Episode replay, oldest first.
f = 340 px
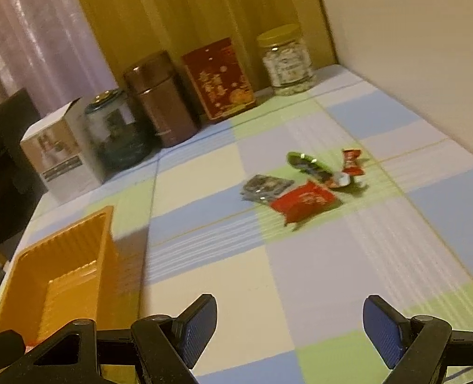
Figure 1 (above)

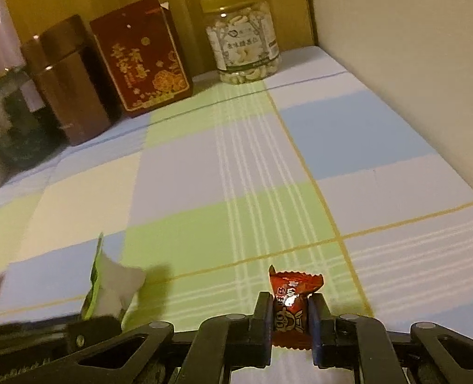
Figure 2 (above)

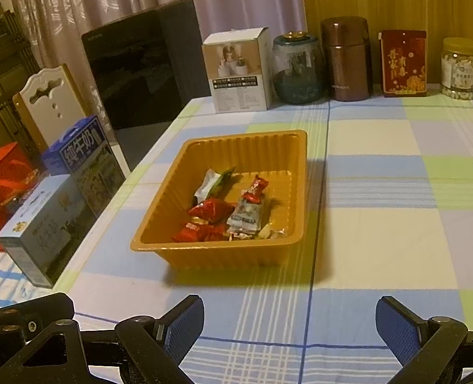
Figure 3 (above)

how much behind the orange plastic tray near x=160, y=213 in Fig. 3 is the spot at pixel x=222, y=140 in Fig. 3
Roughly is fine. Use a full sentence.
From the viewpoint, the spot at pixel x=222, y=140 in Fig. 3 is farther than the orange plastic tray near x=160, y=213 in Fig. 3 by approximately 12 cm.

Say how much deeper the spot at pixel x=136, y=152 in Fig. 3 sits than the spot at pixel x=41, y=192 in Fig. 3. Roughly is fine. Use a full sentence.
The camera's distance to the spot at pixel x=136, y=152 in Fig. 3 is greater than its distance to the spot at pixel x=41, y=192 in Fig. 3 by 32 cm.

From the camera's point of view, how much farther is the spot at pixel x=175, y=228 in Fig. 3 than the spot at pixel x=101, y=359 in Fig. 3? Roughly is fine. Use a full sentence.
From the camera, the spot at pixel x=175, y=228 in Fig. 3 is more distant than the spot at pixel x=101, y=359 in Fig. 3 by 41 cm.

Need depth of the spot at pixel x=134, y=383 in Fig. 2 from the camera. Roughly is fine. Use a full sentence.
From the look of it, the spot at pixel x=134, y=383 in Fig. 2 is 6 cm from the camera.

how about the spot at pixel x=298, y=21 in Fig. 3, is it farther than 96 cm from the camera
Yes

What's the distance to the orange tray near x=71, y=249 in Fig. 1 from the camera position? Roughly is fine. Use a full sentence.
The estimated depth of the orange tray near x=71, y=249 in Fig. 1 from the camera is 51 cm.

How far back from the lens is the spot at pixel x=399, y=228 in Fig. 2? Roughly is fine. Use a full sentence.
The spot at pixel x=399, y=228 in Fig. 2 has a depth from the camera of 22 cm.

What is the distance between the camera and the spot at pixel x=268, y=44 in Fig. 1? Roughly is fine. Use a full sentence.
The image puts the spot at pixel x=268, y=44 in Fig. 1 at a depth of 68 cm.

